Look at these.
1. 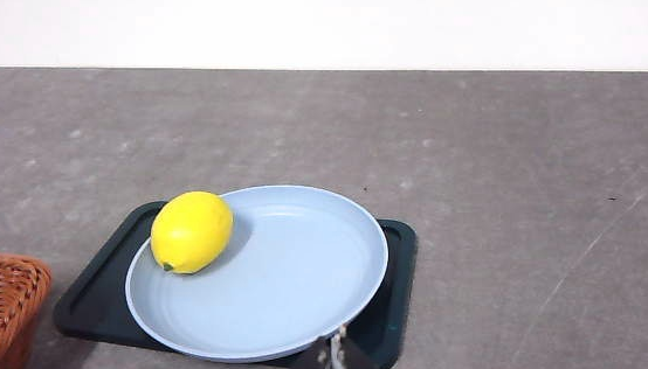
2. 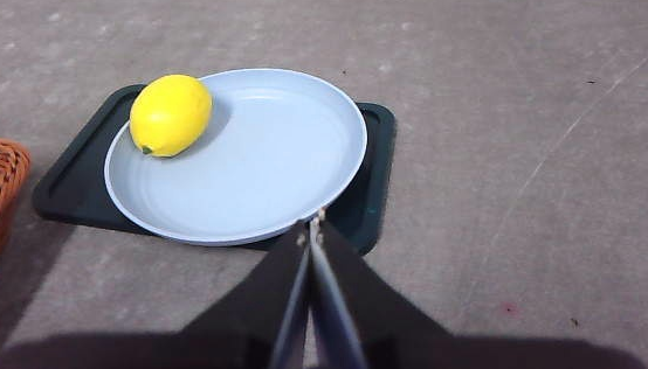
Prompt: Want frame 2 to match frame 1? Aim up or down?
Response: up

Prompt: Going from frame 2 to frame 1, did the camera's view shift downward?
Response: no

